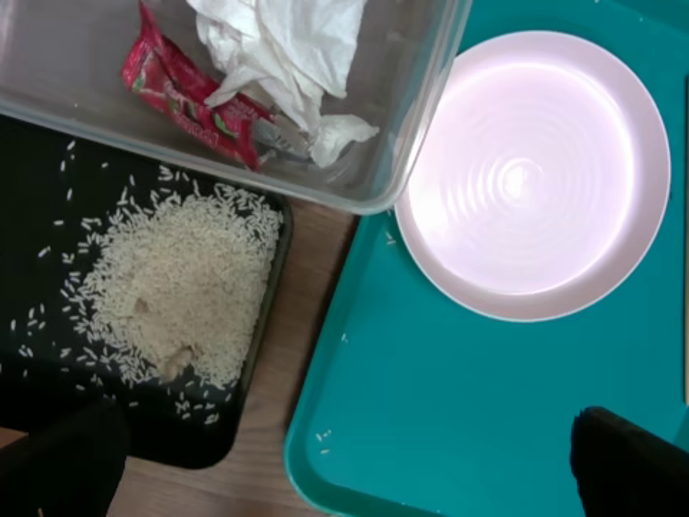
From where the picture was taken, point (470, 279) is about 32 cm away.
Looking through the camera, point (610, 387) is about 34 cm away.
Going straight from point (470, 279) to point (332, 424) covers 14 cm.
